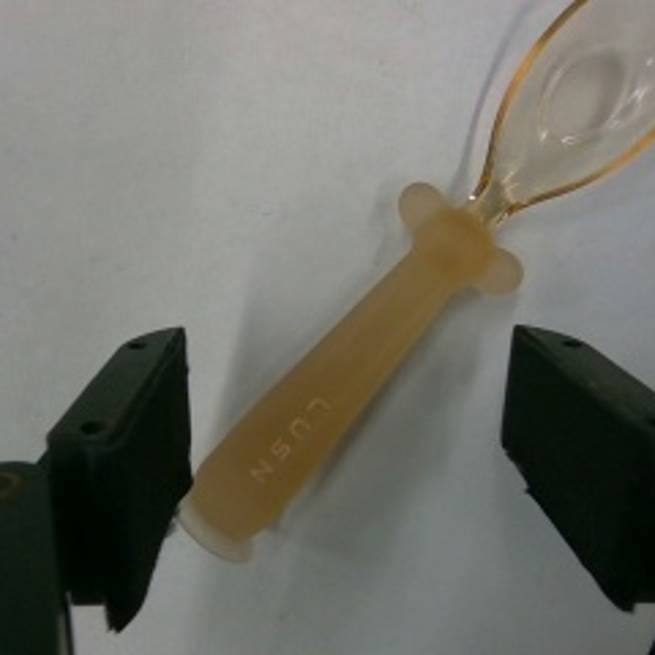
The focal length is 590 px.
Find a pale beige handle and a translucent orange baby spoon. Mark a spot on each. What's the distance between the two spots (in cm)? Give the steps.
Pale beige handle: at (277, 446), depth ≈ 11.6 cm
Translucent orange baby spoon: at (618, 61), depth ≈ 11.2 cm
Offset across the image ≈ 9.8 cm
Depth offset = 11.6 − 11.2 = 0.4 cm
Total distance = √(offset across the image² + depth offset²) = √(9.8² + 0.4²) = 9.8 cm
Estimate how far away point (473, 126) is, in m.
0.116
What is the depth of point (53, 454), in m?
0.065
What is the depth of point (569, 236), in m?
0.116
